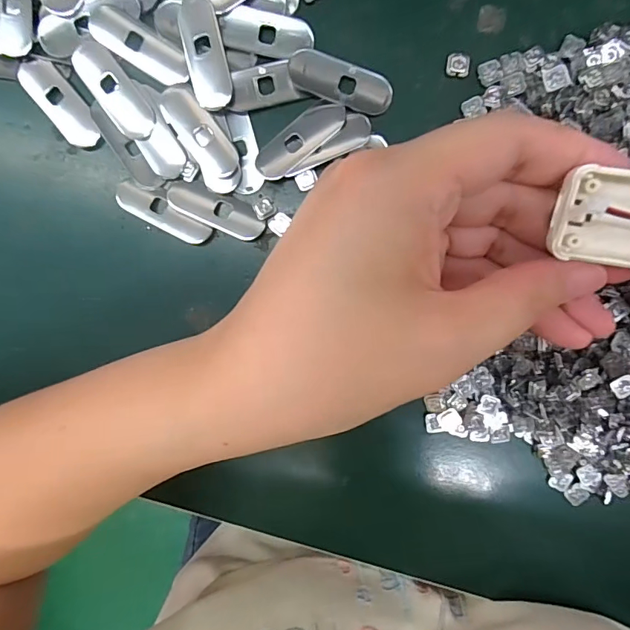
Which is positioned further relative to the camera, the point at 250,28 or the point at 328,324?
the point at 250,28

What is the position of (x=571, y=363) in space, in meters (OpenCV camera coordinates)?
(0.122, 0.023, 0.208)

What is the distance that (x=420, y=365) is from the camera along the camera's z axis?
10.8 centimetres

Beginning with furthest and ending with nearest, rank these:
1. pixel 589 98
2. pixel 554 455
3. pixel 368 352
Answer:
pixel 554 455 > pixel 589 98 > pixel 368 352

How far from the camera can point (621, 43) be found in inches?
7.80

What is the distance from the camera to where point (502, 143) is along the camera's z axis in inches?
4.27

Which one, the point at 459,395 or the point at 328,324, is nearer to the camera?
the point at 328,324

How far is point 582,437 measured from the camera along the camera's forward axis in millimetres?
215

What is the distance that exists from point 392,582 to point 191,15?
0.299 metres

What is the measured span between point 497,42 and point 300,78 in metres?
0.093

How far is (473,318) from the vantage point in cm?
11.3

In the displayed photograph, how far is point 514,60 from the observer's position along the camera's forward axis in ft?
0.669

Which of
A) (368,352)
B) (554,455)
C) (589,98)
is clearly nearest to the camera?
(368,352)

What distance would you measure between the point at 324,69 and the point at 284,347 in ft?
0.520

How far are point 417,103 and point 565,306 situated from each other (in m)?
0.128

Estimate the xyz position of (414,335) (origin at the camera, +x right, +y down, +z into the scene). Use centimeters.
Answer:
(2.4, 0.5, 10.7)

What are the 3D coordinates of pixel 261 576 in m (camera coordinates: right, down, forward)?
(-0.028, 0.134, 0.224)

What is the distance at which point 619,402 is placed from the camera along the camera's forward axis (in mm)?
208

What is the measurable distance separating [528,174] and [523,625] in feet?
0.709

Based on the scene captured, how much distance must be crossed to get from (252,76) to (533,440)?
22.8 centimetres

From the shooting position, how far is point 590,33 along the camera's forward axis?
19.9 cm

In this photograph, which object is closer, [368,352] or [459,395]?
[368,352]

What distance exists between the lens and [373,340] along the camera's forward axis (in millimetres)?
105
